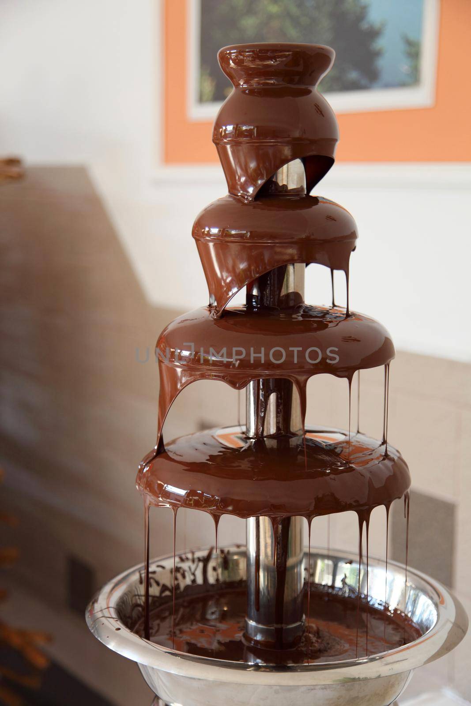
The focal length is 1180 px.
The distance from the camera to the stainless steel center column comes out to 112.4 cm.
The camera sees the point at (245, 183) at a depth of 107.1 cm.
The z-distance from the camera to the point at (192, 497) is 104.7 cm.
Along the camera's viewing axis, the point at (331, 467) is 105.4 cm out.
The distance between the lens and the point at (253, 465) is 105.2 cm.
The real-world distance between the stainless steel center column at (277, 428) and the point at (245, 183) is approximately 23.4 cm.
